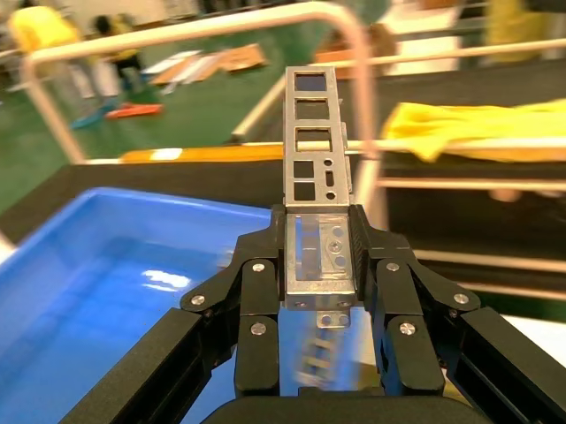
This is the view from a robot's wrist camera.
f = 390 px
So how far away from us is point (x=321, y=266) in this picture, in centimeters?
14.8
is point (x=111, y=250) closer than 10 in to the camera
No.
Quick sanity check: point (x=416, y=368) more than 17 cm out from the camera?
No.
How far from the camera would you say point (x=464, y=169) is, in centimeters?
87.1
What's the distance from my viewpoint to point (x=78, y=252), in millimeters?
455
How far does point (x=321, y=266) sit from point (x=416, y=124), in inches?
35.4
